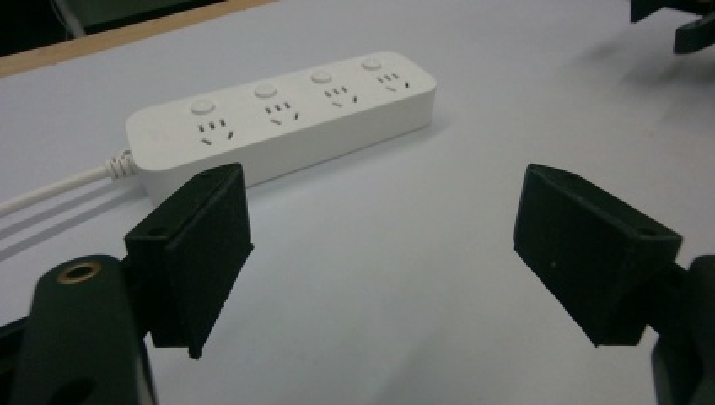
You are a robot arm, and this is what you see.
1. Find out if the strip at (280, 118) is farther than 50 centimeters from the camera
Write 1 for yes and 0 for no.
0
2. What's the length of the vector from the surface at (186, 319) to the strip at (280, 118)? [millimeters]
170
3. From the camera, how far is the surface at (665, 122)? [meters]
0.292
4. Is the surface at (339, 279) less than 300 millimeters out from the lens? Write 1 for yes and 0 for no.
1
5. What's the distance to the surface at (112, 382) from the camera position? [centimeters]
4.7
